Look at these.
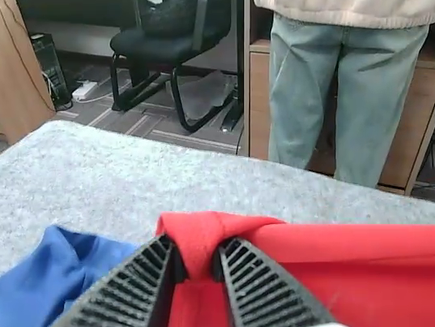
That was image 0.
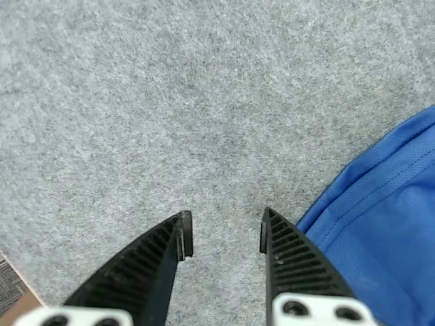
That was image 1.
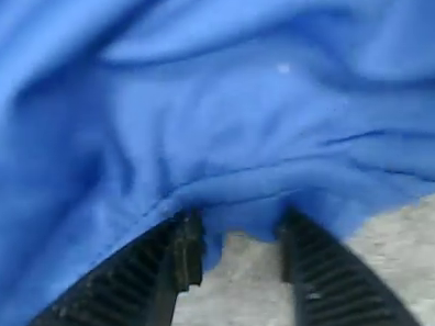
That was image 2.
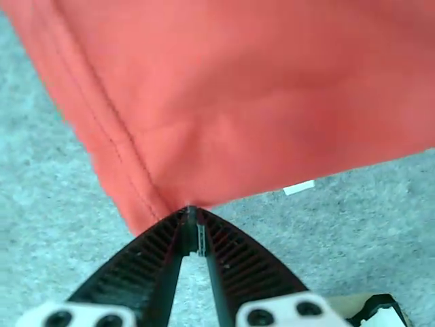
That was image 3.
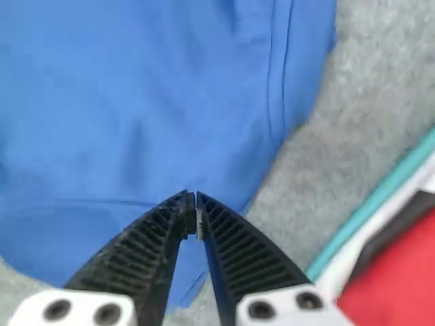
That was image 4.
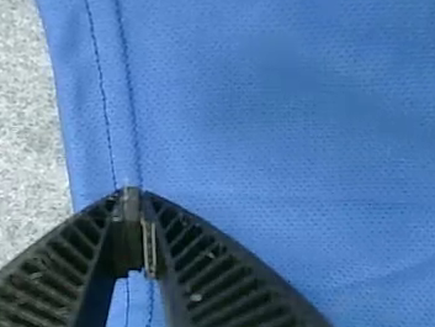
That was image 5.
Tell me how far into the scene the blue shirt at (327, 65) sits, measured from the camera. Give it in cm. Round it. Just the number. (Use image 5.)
14
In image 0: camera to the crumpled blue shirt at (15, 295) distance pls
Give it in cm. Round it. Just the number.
27
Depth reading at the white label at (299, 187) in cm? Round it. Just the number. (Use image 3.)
15
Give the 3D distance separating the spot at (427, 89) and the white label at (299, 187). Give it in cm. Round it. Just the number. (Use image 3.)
7
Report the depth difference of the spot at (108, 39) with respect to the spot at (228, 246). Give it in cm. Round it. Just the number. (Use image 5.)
3
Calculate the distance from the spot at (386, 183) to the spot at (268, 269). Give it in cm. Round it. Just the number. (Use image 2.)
3
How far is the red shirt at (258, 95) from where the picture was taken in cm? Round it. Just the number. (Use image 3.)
12
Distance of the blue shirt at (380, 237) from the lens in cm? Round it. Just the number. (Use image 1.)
21
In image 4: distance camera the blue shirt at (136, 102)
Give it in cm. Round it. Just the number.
15
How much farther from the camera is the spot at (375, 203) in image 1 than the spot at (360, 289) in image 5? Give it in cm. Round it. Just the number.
4
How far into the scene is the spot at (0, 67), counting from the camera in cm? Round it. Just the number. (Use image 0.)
170
